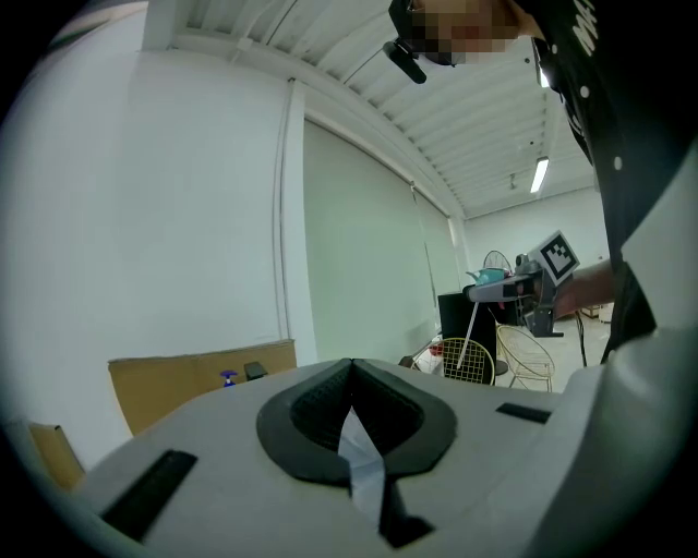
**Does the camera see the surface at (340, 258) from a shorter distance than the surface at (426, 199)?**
Yes.

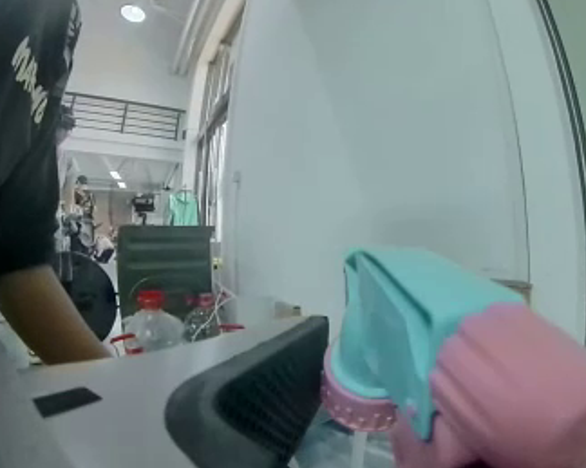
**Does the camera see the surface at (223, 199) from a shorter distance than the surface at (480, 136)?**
No.

